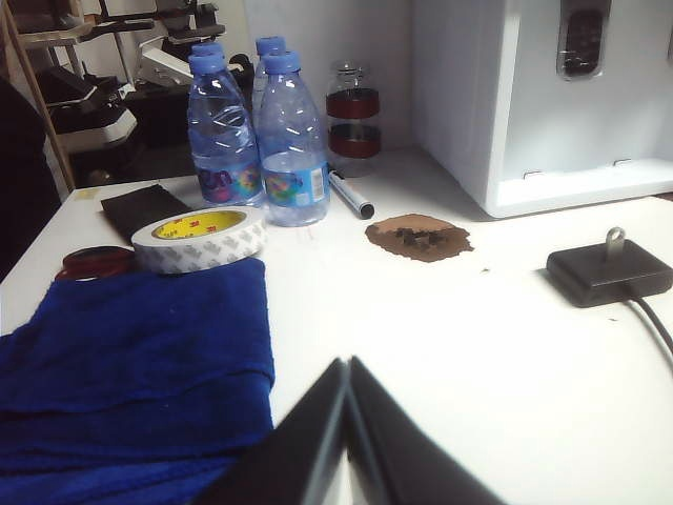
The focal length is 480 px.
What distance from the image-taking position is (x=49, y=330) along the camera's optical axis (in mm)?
344

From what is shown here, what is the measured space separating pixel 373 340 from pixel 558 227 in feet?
0.755

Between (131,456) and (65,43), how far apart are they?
9.821 ft

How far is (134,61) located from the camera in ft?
11.494

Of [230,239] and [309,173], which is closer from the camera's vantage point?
[230,239]

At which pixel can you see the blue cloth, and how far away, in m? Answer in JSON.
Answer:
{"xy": [136, 357], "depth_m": 0.323}

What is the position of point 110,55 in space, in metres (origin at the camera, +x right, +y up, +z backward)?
(-1.681, 1.425, -3.431)

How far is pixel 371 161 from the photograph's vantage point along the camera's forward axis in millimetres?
602

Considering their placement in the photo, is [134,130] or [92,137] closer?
[92,137]

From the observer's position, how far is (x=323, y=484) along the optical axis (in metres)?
0.080

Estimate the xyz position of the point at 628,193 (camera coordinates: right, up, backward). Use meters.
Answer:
(0.285, 0.062, -0.484)

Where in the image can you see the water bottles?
[262, 136]

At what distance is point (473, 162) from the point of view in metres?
0.480

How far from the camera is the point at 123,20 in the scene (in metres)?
3.290

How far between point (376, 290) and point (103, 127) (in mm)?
2397

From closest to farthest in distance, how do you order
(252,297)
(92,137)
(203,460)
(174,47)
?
1. (203,460)
2. (252,297)
3. (92,137)
4. (174,47)

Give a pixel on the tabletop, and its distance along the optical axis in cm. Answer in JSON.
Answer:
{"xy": [442, 346], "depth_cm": 33.3}

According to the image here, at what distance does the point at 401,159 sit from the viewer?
636mm

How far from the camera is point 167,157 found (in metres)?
2.872

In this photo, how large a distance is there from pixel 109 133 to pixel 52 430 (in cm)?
241.2
